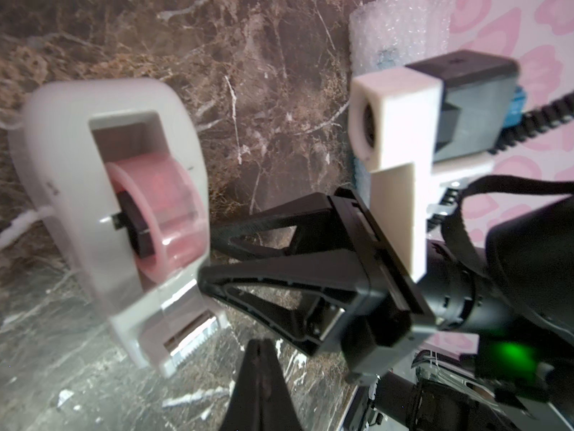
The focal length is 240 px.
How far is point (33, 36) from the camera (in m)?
0.096
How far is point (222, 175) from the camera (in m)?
0.169
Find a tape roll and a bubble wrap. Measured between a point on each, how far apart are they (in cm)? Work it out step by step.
Tape roll: at (151, 175), depth ≈ 8.3 cm
Bubble wrap: at (397, 30), depth ≈ 24.3 cm
Offset across the image ≈ 23.9 cm
Depth offset = 24.3 − 8.3 = 16.0 cm
Straight-line distance = √(offset across the image² + depth offset²) = √(23.9² + 16.0²) = 28.8 cm
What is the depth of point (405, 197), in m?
0.104
